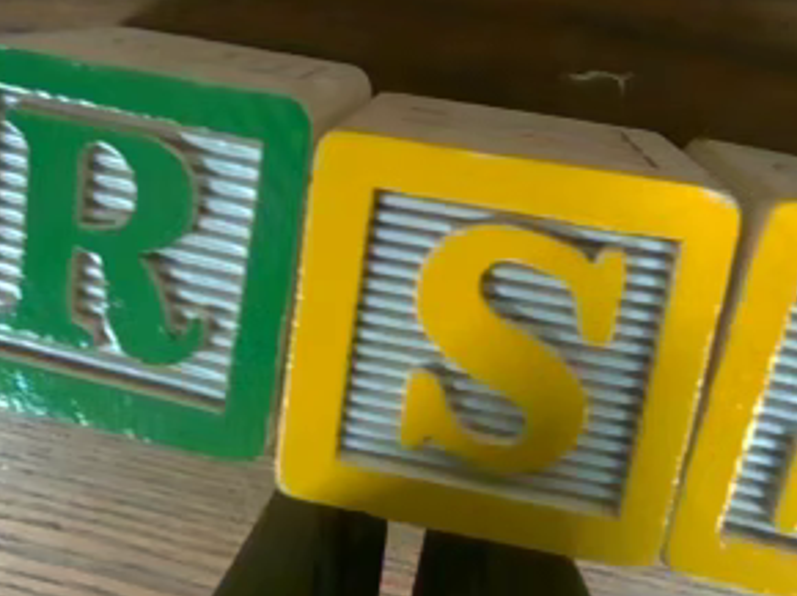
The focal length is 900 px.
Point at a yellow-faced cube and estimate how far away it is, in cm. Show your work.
Pixel: (518, 237)
Edges: (300, 284), (704, 363)
Apparent span = √((704 − 300)² + (363 − 284)²) = 412 px
Actual span ≈ 3.0 cm
Depth = focal length × actual span ÷ apparent span = 900 × 3.0 ÷ 412 = 6.6 cm
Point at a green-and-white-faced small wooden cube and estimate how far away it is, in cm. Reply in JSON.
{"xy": [122, 135], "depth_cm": 6.9}
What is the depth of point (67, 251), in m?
0.073
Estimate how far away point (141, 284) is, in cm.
7.2
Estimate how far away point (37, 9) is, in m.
0.100
